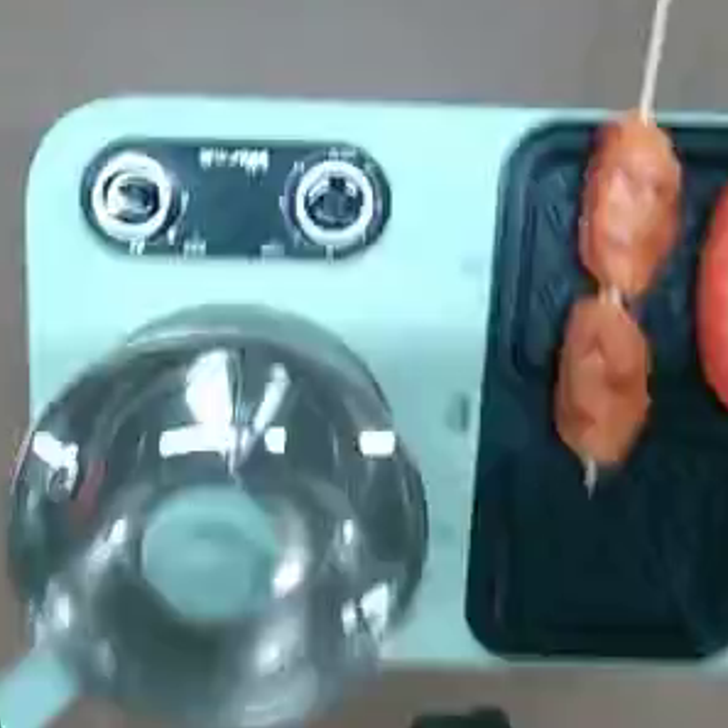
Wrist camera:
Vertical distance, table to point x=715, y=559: 4.9 cm
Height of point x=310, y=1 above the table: 0.0 cm
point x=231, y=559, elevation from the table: 16.9 cm
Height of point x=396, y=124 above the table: 5.4 cm
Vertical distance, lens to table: 47.5 cm
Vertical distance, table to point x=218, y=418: 14.0 cm
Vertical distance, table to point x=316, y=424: 12.6 cm
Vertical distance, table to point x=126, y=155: 5.3 cm
